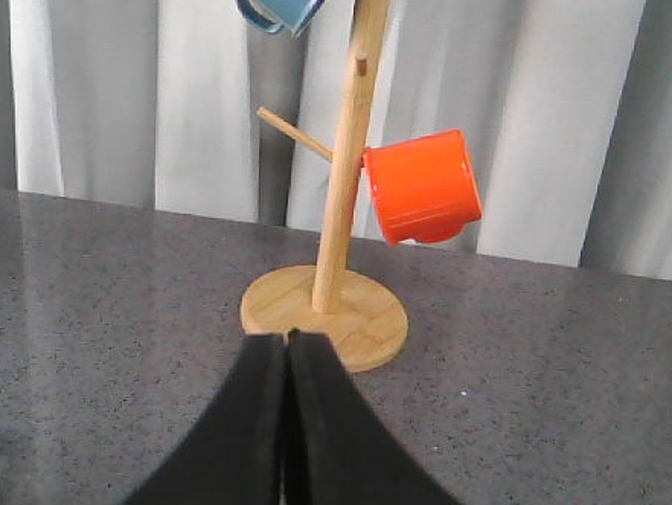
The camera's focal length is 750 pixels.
Q1. Camera-to-spot at pixel (442, 261) range?
A1. 27.5 inches

Q2. How far off is the spot at pixel (119, 411) from whoever took this picture?
A2. 18.9 inches

Q3. Depth of the spot at pixel (410, 176) from the viewer?
A3. 19.9 inches

Q4. Camera-to-spot at pixel (418, 197) range?
A4. 19.9 inches

Q5. Quick sanity check: the spot at pixel (645, 55) more than 30 inches out from the camera?
A5. no

Q6. I want to know how far the spot at pixel (119, 411) is from the spot at pixel (95, 258).
A6. 7.4 inches

